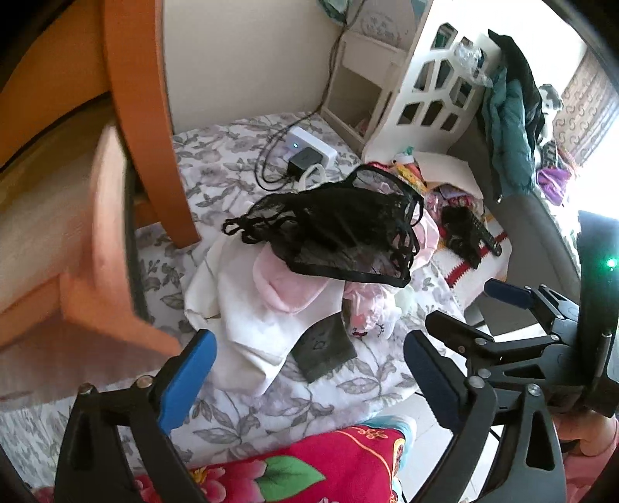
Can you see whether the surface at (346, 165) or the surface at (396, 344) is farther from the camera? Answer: the surface at (346, 165)
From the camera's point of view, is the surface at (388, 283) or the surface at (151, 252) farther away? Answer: the surface at (151, 252)
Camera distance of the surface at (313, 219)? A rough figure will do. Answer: ~22 centimetres
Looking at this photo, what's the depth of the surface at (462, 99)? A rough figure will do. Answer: ~45 centimetres
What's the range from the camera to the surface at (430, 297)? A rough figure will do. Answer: ~38 centimetres
